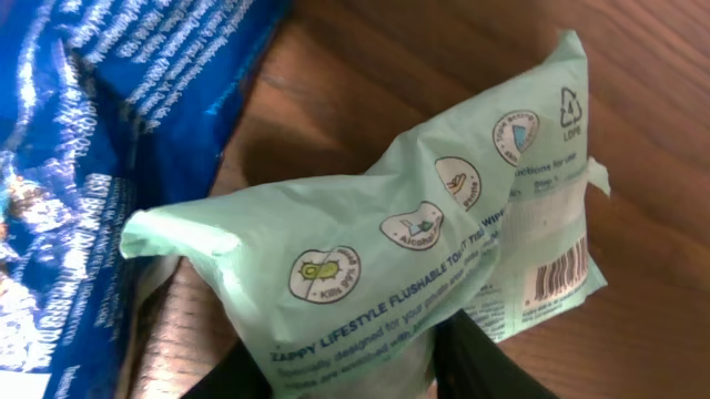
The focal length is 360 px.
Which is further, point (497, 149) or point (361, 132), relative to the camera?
point (361, 132)

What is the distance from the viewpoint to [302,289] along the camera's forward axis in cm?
6.2

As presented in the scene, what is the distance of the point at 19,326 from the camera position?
0.190 feet

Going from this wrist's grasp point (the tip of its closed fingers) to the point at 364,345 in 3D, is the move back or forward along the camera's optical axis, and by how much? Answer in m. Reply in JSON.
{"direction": "back", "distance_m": 0.029}

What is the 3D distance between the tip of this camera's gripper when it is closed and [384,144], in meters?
0.052

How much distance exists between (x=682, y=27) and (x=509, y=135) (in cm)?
11.3

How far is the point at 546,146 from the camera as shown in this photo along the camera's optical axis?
85mm

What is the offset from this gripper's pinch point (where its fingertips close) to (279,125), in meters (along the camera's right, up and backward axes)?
(-0.019, 0.054, -0.001)

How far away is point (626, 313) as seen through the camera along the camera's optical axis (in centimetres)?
13.3

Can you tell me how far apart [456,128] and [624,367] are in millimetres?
126

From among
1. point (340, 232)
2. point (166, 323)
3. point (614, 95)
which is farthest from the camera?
point (614, 95)

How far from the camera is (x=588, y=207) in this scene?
4.93 inches

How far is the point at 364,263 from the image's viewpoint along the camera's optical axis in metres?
0.065

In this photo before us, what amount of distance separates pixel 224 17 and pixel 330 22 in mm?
39

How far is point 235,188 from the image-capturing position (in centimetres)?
9.4

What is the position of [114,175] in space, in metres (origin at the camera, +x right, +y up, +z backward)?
(-0.041, 0.004, -0.062)

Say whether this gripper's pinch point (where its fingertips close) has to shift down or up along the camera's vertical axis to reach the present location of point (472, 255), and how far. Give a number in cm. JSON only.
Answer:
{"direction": "up", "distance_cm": 2.3}

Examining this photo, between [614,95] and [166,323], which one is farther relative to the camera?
[614,95]

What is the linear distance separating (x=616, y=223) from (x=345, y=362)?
0.118 meters

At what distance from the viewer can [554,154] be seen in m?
0.087

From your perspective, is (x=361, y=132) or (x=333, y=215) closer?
(x=333, y=215)

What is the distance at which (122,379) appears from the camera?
78 millimetres

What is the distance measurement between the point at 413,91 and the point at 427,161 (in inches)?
1.52

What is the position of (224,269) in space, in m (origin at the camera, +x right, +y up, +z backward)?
(-0.021, -0.012, -0.060)

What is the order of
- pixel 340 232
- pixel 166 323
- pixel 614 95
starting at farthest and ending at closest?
1. pixel 614 95
2. pixel 166 323
3. pixel 340 232

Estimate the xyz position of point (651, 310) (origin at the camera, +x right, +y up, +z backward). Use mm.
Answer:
(115, -43, -137)
